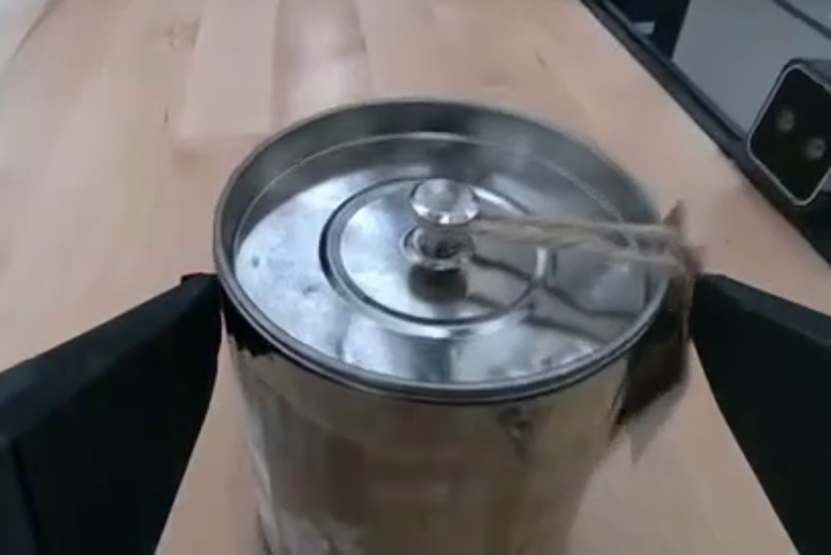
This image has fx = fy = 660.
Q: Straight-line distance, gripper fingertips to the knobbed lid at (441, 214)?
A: 18 mm
